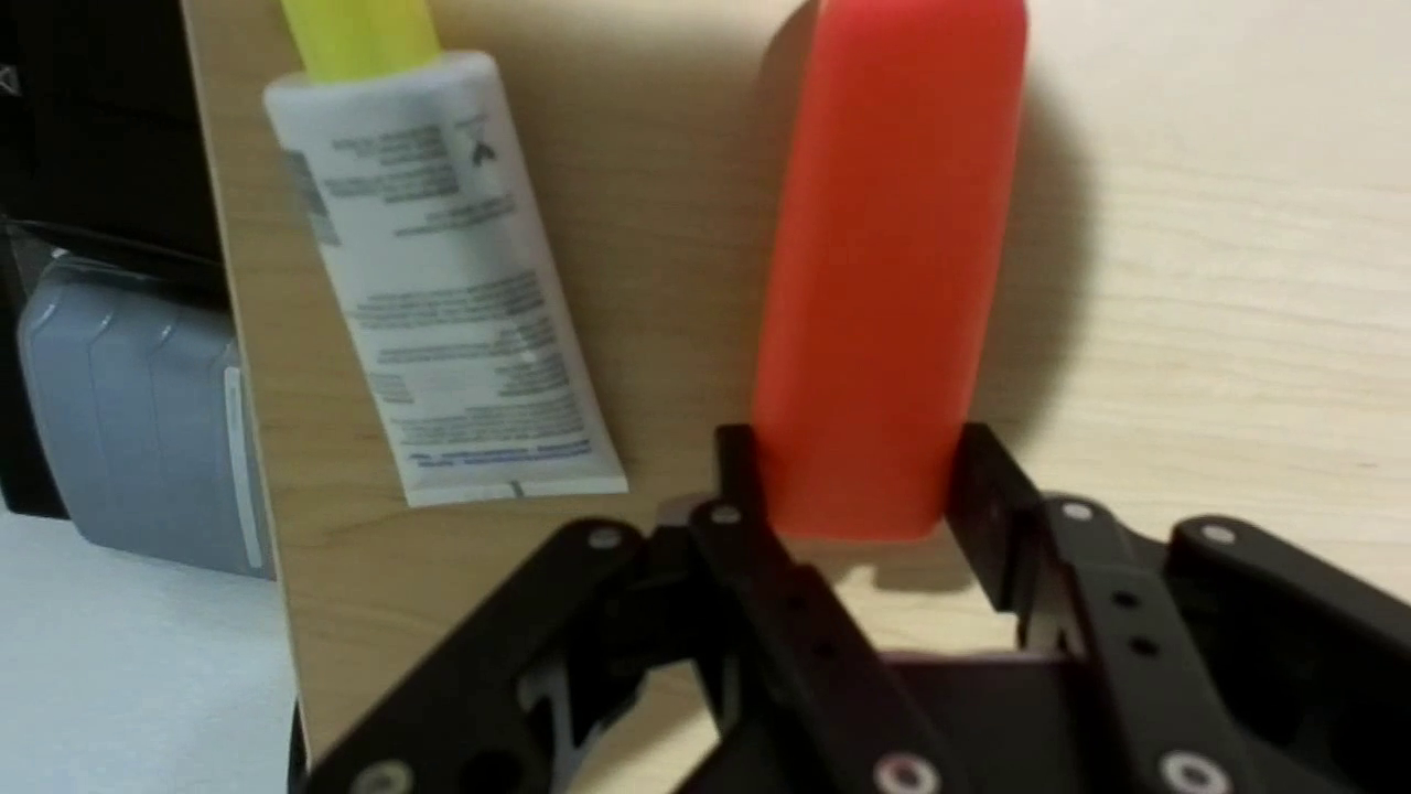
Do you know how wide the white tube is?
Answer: Around 42 mm
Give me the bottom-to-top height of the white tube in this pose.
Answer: Around 27 mm
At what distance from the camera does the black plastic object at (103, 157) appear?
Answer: Around 703 mm
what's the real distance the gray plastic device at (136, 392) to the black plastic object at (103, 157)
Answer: Around 245 mm
